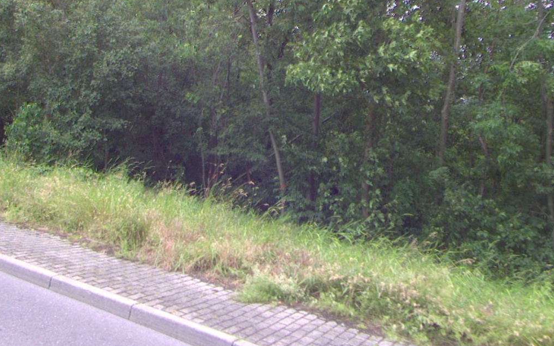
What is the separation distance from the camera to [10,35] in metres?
14.7

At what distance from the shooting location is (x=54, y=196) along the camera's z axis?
7520 mm

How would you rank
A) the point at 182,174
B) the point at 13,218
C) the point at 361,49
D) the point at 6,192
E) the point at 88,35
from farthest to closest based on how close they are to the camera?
the point at 182,174
the point at 88,35
the point at 361,49
the point at 6,192
the point at 13,218

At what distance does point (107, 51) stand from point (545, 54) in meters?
9.98

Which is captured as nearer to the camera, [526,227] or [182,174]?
[526,227]

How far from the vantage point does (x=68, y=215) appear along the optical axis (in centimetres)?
691

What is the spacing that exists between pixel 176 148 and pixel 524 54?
10626mm

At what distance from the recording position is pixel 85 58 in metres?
13.2

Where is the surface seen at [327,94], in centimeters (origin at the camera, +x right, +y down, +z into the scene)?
(91, -143, 1020)

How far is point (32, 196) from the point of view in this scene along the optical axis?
746cm

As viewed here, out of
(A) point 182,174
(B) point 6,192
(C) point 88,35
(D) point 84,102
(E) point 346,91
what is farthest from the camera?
(A) point 182,174

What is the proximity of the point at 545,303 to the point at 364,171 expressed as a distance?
5.34 m

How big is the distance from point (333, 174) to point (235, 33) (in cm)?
397

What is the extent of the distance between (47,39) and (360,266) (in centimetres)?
1046

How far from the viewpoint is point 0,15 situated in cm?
1342

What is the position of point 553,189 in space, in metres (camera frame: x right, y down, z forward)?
(4.64, 0.27, 9.65)

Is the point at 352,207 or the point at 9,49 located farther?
the point at 9,49

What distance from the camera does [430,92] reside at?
937 centimetres

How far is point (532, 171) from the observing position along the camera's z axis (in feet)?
32.1

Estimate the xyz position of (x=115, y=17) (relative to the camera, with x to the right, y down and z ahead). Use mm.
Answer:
(-4162, -3859, 13478)

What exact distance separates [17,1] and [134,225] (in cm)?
980

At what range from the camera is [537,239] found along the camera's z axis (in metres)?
10.1
